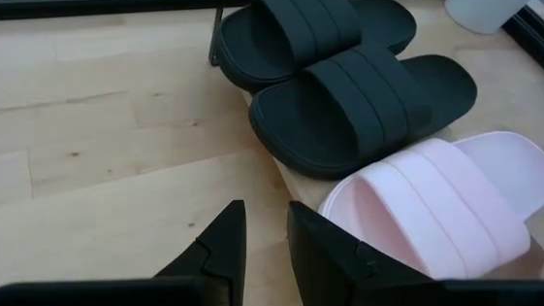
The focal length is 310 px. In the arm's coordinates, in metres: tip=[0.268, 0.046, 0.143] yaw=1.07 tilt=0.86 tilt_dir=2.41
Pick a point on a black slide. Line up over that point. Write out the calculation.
Black slide: pixel (301, 23)
Spot straight below the gripper: (199, 271)
Error right in the image ≈ 0.061 m
Error up in the image ≈ 0.190 m
Image right, in the arm's axes = (cos(yaw), sin(yaw)) = (cos(1.07), sin(1.07)) = (0.480, 0.877)
Image up, in the arm's axes = (-sin(yaw), cos(yaw)) = (-0.877, 0.480)
Move = error right × image right + error up × image up = 0.061 × (0.480, 0.877) + 0.190 × (-0.877, 0.480) = (-0.137, 0.145) m
Goal = tip + move = (0.268, 0.046) + (-0.137, 0.145) = (0.131, 0.191) m
Distance to move = √((-0.137)² + 0.145²) = 0.199 m
Lined up to begin with (within 0.02 m)? 0.199 ≥ 0.02, so no
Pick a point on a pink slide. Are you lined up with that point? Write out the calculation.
Pink slide: pixel (439, 203)
Spot straight below the gripper: (199, 271)
Error right in the image ≈ 0.141 m
Error up in the image ≈ 0.034 m
Image right, in the arm's axes = (cos(yaw), sin(yaw)) = (cos(1.07), sin(1.07)) = (0.480, 0.877)
Image up, in the arm's axes = (-sin(yaw), cos(yaw)) = (-0.877, 0.480)
Move = error right × image right + error up × image up = 0.141 × (0.480, 0.877) + 0.034 × (-0.877, 0.480) = (0.038, 0.140) m
Goal = tip + move = (0.268, 0.046) + (0.038, 0.140) = (0.306, 0.186) m
Distance to move = √(0.038² + 0.140²) = 0.145 m
Lined up (within 0.02 m)? 0.145 ≥ 0.02, so no
